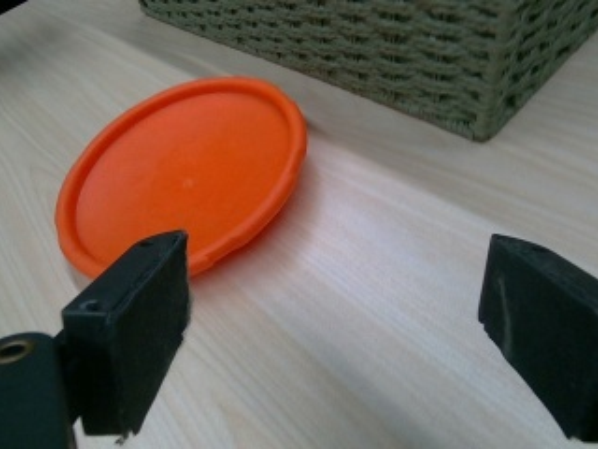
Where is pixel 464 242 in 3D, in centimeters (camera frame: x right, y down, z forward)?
(7.5, 0.8, 18.4)

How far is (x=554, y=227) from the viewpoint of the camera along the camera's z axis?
0.179 metres

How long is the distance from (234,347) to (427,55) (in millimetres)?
171

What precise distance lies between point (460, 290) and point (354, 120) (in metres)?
0.125

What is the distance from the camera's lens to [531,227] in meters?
0.181

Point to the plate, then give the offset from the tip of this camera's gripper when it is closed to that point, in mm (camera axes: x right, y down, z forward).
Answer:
(189, 169), offset (-74, -40, 132)

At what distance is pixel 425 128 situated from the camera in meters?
0.233

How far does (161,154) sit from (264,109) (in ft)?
0.232

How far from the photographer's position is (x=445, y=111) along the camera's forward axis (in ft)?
0.717

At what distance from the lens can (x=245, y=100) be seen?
0.256m

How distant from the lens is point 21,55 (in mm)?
427

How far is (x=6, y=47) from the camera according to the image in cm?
45.2

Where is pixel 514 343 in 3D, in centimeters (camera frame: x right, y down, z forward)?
(4.6, 2.5, 8.6)

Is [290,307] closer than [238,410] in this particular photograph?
No

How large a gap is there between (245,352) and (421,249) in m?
0.091

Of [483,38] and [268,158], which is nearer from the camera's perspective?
[483,38]

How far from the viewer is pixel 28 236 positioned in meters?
0.249

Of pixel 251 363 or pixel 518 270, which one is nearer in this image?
pixel 518 270
